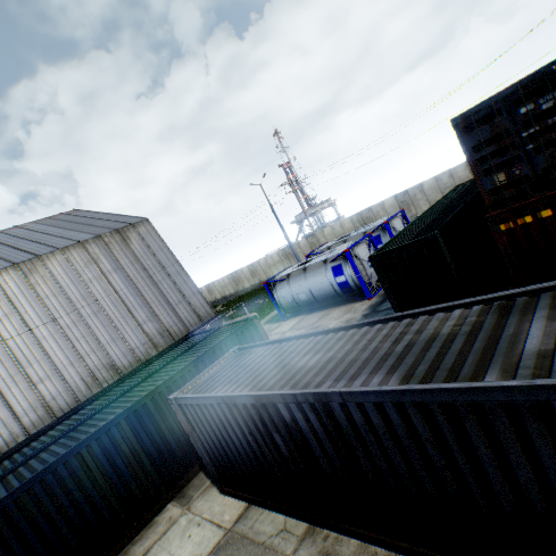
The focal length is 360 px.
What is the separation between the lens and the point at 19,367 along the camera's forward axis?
19365mm

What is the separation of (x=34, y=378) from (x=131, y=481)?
14.0m

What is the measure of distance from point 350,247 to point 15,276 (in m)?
20.3

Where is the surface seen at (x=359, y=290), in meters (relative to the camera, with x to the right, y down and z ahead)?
(4.42, 0.73, 20.26)

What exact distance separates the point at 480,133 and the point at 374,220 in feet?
84.4

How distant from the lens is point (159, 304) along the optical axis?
1028 inches

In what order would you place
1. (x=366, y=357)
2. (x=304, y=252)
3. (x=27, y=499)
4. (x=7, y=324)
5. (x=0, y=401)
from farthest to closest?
(x=304, y=252), (x=7, y=324), (x=0, y=401), (x=27, y=499), (x=366, y=357)

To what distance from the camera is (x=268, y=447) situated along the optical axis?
7063mm

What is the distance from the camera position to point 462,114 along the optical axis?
35.9 feet

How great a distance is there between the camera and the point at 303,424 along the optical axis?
19.9ft

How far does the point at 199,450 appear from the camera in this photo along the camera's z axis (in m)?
9.07

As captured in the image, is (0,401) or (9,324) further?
(9,324)

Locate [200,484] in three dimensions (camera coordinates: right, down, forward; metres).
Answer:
(-2.26, 6.06, 10.22)

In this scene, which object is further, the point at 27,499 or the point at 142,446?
the point at 142,446

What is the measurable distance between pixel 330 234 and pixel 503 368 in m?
36.2

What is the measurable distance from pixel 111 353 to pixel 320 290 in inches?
545

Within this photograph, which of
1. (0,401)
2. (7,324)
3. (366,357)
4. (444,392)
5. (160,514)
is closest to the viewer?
(444,392)

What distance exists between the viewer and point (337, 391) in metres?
5.24

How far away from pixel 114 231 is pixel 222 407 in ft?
75.9

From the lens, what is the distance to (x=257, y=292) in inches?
1802

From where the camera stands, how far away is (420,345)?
569 centimetres

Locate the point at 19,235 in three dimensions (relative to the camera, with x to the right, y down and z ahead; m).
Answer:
(-21.22, -3.43, 28.53)

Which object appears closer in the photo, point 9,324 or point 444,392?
point 444,392
